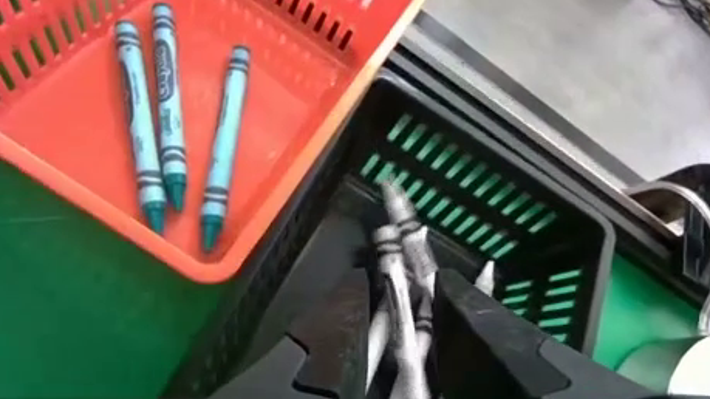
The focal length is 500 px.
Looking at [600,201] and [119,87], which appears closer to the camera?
[119,87]

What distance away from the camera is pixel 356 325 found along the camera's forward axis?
7.9cm

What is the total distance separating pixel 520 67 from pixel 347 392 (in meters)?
1.696

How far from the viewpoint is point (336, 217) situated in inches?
8.18

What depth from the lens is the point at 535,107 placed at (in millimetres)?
1559

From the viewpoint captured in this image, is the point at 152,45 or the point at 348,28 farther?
the point at 348,28

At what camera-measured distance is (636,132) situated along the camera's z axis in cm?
169.4

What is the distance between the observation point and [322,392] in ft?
0.194

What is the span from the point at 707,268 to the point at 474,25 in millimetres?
1508

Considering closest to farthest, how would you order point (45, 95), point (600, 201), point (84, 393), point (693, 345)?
point (84, 393) → point (45, 95) → point (693, 345) → point (600, 201)

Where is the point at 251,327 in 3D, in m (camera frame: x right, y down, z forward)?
(-0.034, 0.043, 0.167)

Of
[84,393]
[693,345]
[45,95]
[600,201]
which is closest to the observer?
[84,393]

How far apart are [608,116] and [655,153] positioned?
0.680 ft

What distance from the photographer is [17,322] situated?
158mm

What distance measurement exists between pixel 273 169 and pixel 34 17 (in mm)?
95

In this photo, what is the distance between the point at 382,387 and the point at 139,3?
18.4cm

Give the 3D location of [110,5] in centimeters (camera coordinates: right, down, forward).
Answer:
(-9.6, -7.6, 20.0)

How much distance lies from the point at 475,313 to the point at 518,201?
12.5cm

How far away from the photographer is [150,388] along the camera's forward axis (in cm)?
16.3

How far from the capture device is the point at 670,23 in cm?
206.4

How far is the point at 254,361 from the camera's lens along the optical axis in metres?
0.174

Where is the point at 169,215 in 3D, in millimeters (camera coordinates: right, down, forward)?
(-68, 6, 185)

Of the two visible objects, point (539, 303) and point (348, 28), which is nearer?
point (539, 303)
